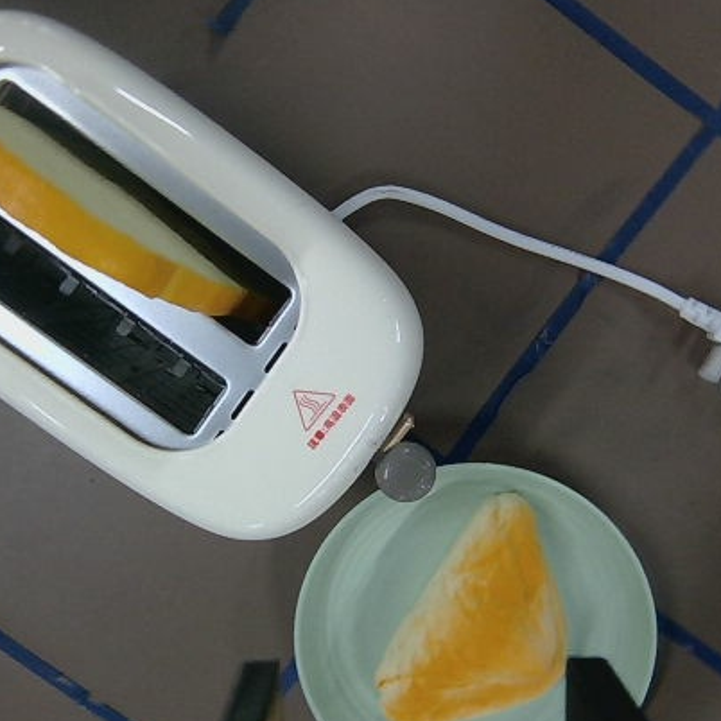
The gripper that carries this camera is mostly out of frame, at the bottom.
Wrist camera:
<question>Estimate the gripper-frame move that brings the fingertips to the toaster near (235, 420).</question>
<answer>left by 59 mm / up by 37 mm / forward by 156 mm</answer>
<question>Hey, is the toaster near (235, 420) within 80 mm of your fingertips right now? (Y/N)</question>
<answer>N</answer>
